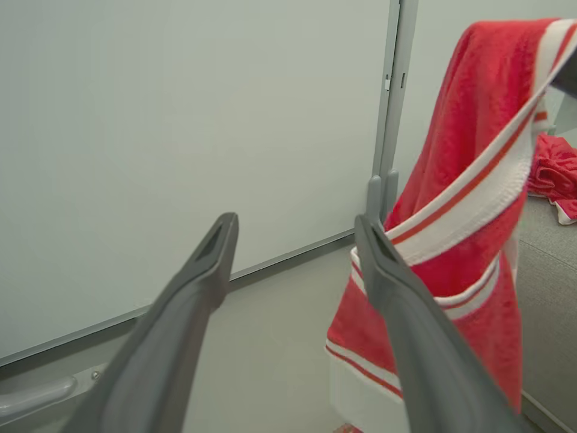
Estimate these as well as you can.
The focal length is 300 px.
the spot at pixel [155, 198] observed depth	520 millimetres
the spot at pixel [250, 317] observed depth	679 millimetres
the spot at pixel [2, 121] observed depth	365 millimetres
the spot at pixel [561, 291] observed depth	358 millimetres
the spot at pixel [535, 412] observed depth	419 millimetres
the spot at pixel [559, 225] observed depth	393 millimetres
